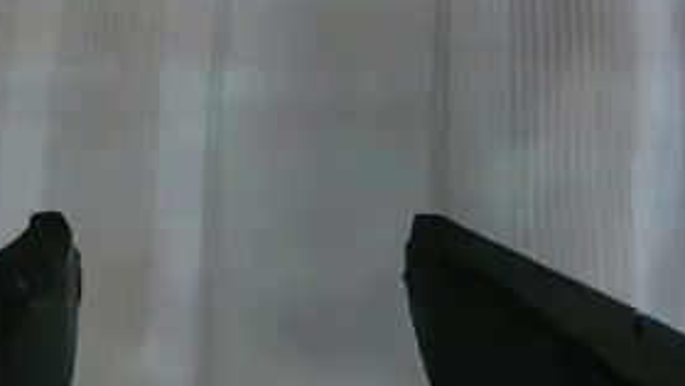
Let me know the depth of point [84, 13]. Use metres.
0.137 m
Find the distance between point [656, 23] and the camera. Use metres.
0.135 m
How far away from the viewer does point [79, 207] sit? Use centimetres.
13.7 cm
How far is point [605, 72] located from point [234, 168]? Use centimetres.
6.1 cm
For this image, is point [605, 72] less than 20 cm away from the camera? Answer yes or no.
Yes
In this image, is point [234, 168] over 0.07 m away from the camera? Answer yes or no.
Yes
